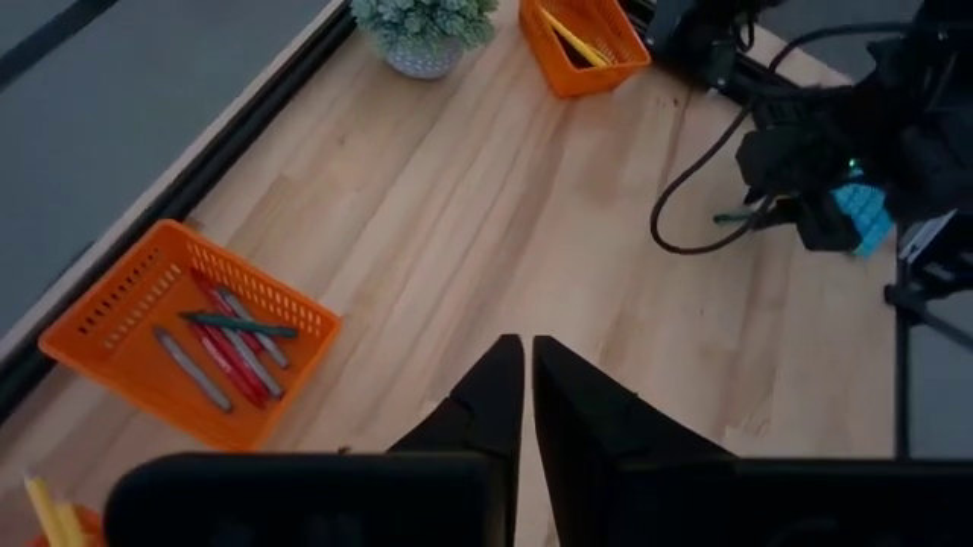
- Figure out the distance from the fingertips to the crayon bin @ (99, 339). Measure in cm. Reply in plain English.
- From the end effector fingertips to the crayon bin @ (99, 339) it is 37.4cm.
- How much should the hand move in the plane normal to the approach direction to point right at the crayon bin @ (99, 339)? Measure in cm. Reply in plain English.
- The alignment correction needed for the crayon bin @ (99, 339) in the gripper's own frame is 28.9cm to the left and 10.4cm down.
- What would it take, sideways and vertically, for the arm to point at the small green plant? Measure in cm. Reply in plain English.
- You point straight at the small green plant after moving 8.1cm to the left and 12.1cm up.
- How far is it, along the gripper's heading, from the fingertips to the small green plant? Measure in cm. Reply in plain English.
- The small green plant lies ahead of the gripper tips, along the gripper axis, by 40.8cm.
